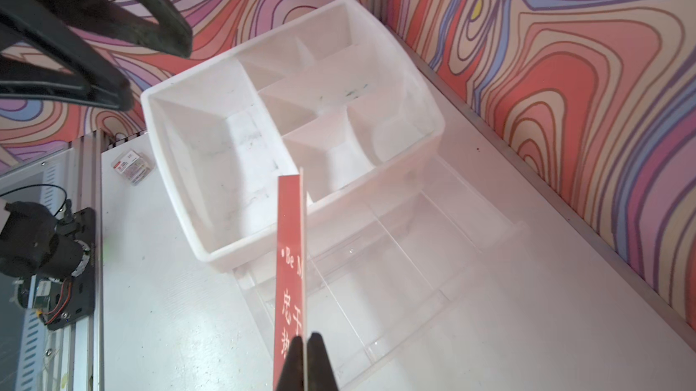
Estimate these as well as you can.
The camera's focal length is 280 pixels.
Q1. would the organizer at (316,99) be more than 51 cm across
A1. No.

